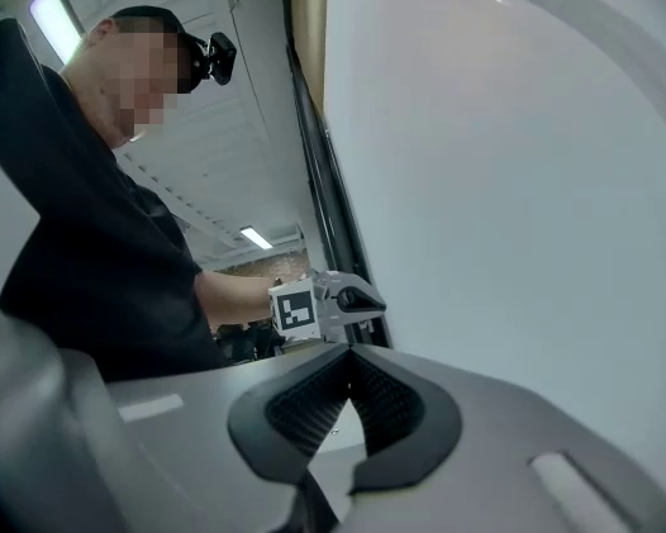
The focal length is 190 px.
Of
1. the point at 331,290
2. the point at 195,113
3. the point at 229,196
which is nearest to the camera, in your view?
the point at 331,290

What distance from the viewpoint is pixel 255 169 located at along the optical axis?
2.230m

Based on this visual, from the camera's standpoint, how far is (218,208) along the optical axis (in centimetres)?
294.4

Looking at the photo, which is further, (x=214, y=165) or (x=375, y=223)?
(x=214, y=165)

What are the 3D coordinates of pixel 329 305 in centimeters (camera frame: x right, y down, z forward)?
(-0.6, 6.5, 31.4)

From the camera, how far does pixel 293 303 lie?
0.273 metres

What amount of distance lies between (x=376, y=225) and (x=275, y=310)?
0.752 ft

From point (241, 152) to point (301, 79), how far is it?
1616 mm

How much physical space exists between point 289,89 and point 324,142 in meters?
1.205

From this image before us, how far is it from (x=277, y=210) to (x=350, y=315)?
3.413m

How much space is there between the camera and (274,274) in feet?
16.725

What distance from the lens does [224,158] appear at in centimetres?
194.8

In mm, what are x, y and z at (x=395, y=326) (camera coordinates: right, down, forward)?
(125, 121, 366)

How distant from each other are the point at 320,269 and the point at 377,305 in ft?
10.783

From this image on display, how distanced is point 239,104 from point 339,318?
2.029 meters

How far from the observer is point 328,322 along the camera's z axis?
0.315 meters

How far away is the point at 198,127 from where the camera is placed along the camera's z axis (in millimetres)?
1428

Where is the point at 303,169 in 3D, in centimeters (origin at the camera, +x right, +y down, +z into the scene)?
(-40.0, -124.8, 228.7)

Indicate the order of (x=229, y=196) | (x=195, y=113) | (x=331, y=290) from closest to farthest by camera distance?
(x=331, y=290), (x=195, y=113), (x=229, y=196)

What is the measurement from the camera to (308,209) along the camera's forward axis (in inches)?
135.54

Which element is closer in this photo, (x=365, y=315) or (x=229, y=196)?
(x=365, y=315)

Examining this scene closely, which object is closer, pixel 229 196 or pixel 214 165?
pixel 214 165

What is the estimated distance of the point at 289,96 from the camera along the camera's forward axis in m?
1.262
